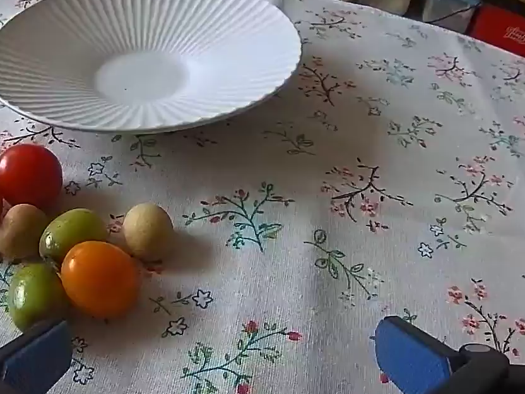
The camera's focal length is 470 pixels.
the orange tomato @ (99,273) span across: 1.3 inches.
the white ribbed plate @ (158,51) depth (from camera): 13.2 inches.
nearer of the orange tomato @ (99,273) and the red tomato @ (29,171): The orange tomato.
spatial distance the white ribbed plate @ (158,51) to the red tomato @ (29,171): 6.3 inches.
